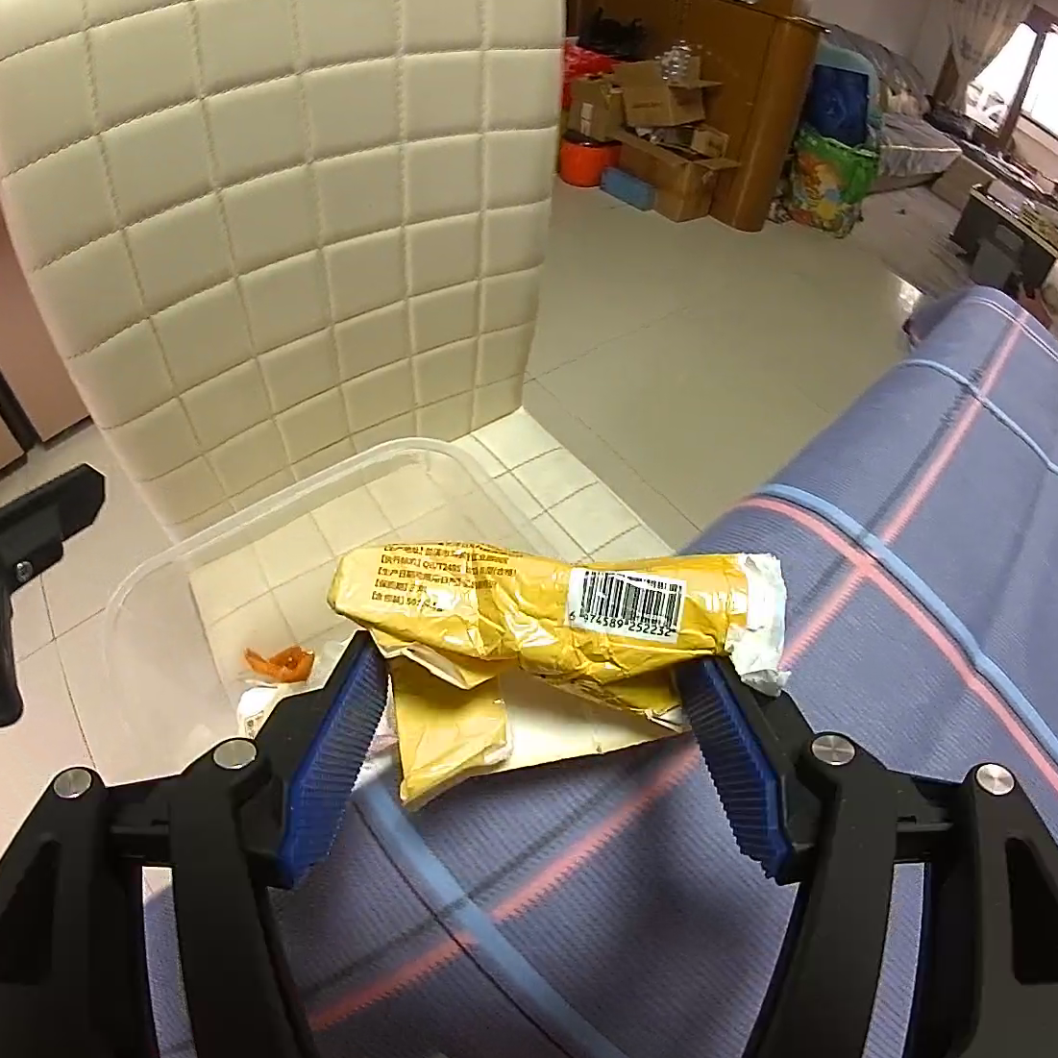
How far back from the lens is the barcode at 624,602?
102 millimetres
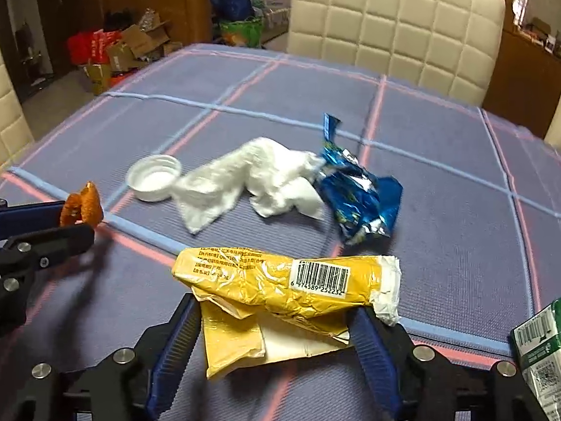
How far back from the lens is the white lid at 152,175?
201 millimetres
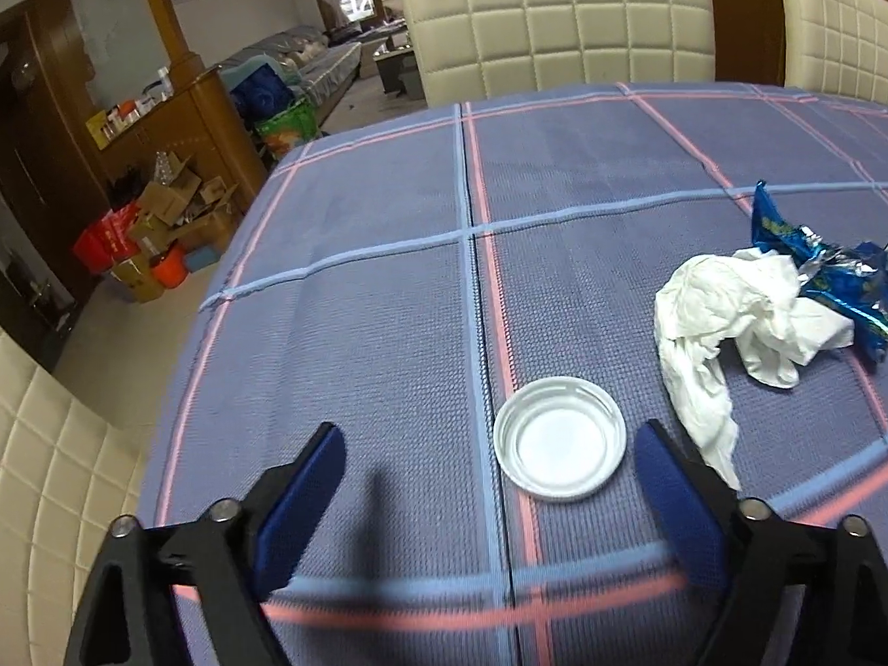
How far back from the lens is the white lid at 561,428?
119 millimetres
